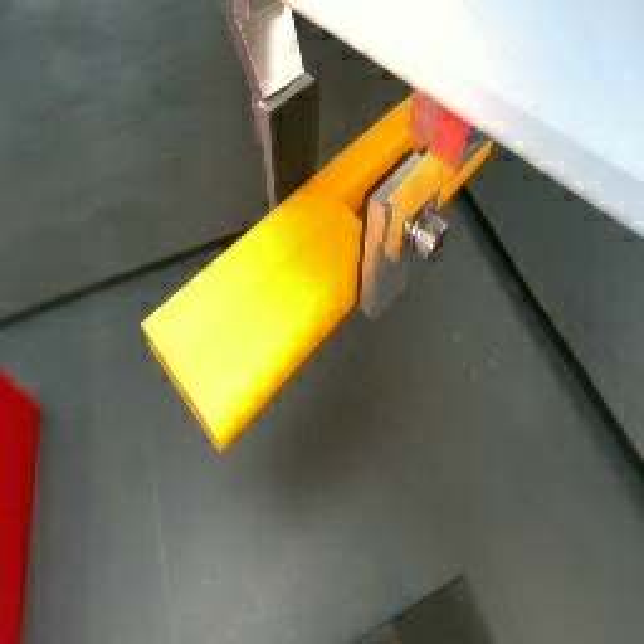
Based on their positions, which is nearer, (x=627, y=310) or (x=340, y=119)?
(x=627, y=310)

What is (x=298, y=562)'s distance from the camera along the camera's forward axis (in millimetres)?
200

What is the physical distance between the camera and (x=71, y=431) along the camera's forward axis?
0.763ft

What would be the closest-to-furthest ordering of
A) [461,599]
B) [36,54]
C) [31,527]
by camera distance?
[461,599]
[31,527]
[36,54]

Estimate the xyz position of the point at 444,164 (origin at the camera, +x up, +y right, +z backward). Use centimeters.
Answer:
(3.3, 3.6, -11.0)

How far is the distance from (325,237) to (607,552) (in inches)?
7.55

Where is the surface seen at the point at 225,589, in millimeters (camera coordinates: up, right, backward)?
(-101, -45, -195)

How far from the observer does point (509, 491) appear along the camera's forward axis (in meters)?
0.212

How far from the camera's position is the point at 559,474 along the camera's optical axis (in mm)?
215

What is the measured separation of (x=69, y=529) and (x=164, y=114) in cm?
19.7

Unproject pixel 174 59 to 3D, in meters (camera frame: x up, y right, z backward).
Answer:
(0.129, -0.092, -0.255)

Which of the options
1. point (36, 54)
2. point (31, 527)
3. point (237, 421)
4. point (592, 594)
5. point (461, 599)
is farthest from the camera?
point (36, 54)

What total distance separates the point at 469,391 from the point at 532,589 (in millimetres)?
83

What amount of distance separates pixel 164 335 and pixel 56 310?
0.202 metres

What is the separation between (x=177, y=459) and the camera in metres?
0.224

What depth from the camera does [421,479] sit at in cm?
21.6

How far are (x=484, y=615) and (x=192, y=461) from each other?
0.163 metres

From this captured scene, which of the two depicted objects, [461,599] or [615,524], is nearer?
[461,599]

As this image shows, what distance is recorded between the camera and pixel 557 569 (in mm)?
195

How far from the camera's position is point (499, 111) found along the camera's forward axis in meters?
0.063

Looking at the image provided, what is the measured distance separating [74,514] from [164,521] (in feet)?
0.167

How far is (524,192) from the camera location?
265 mm

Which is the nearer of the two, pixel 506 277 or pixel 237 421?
pixel 237 421
